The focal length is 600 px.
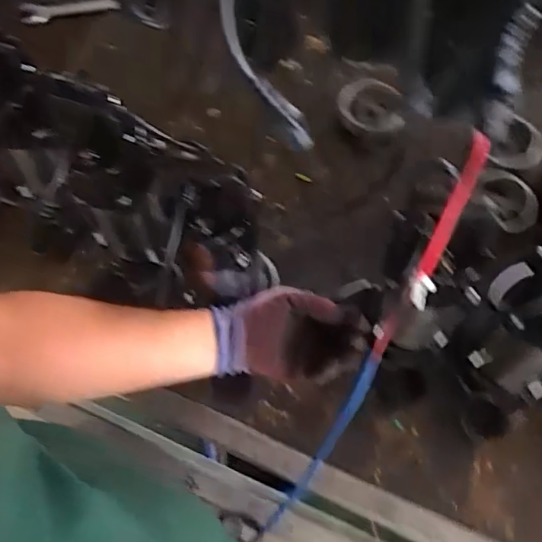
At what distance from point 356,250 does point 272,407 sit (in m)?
0.246

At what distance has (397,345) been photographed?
68.9 cm

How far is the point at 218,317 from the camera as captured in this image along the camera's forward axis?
2.104ft

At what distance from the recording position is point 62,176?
60.5 cm

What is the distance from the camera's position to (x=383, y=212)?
629 millimetres

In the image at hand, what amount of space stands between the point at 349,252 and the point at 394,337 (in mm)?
165

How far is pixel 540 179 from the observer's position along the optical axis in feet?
2.653

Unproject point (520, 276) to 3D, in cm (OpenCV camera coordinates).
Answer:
(25.8, 0.6, 61.5)

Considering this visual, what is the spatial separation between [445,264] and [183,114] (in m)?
0.593

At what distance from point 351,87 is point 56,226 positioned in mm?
473

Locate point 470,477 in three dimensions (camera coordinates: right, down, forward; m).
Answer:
(0.236, 0.244, 0.697)

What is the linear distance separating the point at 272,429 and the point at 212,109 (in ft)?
1.603

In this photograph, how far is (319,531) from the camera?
685mm

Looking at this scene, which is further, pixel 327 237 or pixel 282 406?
pixel 327 237

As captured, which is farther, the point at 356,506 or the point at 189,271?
the point at 356,506

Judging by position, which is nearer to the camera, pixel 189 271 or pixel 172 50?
pixel 189 271

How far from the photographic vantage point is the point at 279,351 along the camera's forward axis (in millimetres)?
656

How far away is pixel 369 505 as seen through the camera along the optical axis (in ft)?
2.277

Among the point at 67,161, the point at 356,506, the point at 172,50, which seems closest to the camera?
the point at 67,161

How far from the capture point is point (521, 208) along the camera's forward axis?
81.5 centimetres

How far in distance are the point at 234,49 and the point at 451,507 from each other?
0.582 meters

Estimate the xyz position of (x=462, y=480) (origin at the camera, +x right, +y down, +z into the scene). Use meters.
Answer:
(0.228, 0.250, 0.702)

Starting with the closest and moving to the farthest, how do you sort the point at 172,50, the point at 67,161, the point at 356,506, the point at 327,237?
1. the point at 67,161
2. the point at 356,506
3. the point at 327,237
4. the point at 172,50
